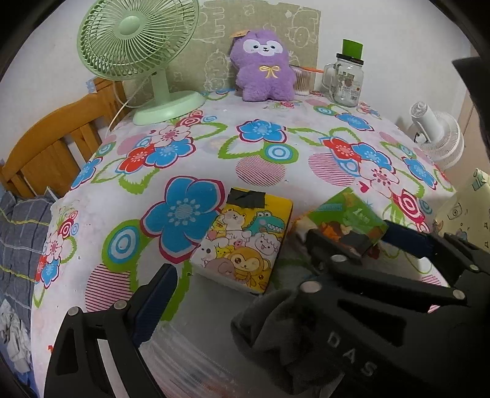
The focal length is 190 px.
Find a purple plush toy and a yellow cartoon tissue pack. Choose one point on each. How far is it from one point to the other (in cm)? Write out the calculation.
Purple plush toy: pixel (262, 70), depth ≈ 31.1 cm
Yellow cartoon tissue pack: pixel (245, 242), depth ≈ 12.0 cm
Offset in the image plane ≈ 31.9 cm
Depth offset = 31.1 − 12.0 = 19.1 cm
Distance = √(offset in the image plane² + depth offset²) = √(31.9² + 19.1²) = 37.2 cm
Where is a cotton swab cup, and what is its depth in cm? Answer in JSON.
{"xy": [302, 81], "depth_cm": 37.8}
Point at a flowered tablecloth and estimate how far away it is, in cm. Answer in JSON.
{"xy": [260, 153], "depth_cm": 22.3}
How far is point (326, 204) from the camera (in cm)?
14.1
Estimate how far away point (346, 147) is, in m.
0.240
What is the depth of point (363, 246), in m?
0.116
